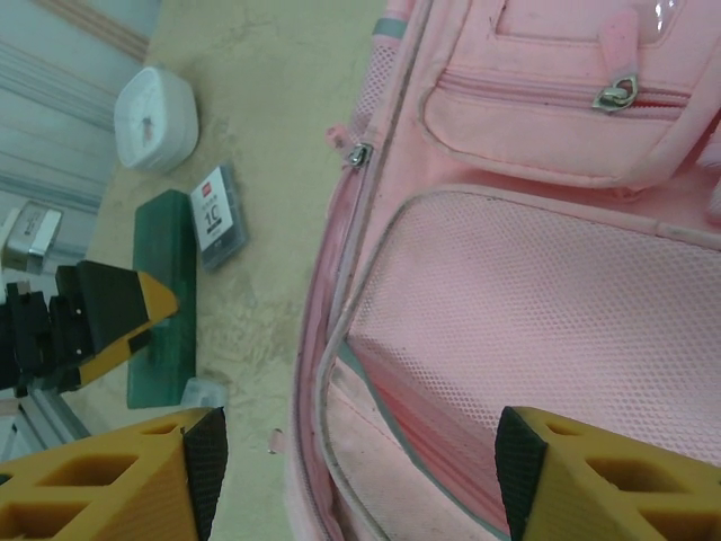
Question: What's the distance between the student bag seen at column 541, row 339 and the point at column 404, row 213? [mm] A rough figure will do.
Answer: Around 83 mm.

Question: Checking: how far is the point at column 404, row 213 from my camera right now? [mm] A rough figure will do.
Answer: 208 mm, roughly.

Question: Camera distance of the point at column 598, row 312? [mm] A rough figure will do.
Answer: That's 151 mm.

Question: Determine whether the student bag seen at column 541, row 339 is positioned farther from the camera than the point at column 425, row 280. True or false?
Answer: false

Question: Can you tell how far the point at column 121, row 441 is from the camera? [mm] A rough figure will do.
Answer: 75 mm, roughly.

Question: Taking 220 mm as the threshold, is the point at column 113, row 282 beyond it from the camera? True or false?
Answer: true

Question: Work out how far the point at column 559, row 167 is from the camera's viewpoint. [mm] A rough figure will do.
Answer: Maybe 169 mm.

